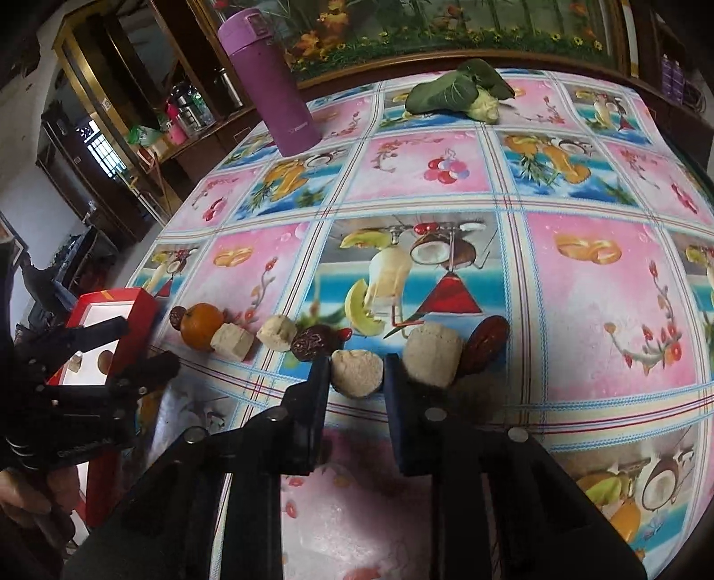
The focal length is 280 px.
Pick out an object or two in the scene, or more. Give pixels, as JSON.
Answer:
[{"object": "brown fruit", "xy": [105, 359]}]

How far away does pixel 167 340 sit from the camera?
21.0cm

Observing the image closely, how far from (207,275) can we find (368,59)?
1174mm

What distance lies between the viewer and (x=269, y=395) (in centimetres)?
14.8

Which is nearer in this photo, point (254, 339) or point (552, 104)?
point (254, 339)

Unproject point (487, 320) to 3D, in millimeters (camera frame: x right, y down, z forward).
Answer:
(62, 12, 117)

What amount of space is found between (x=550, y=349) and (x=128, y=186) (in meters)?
2.566

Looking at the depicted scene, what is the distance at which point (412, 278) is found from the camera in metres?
0.162

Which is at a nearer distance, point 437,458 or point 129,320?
point 437,458

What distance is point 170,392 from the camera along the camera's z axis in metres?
0.173

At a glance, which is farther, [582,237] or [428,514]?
[582,237]

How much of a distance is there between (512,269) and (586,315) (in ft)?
0.176

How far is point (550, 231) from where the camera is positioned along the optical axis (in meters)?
0.145

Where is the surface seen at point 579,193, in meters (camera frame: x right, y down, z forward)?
(0.181, -0.080, 0.153)

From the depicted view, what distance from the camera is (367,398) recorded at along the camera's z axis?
13.0 centimetres

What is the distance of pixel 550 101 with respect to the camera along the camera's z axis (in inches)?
9.29

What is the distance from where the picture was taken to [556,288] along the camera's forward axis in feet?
0.408

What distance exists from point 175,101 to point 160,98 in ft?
1.214
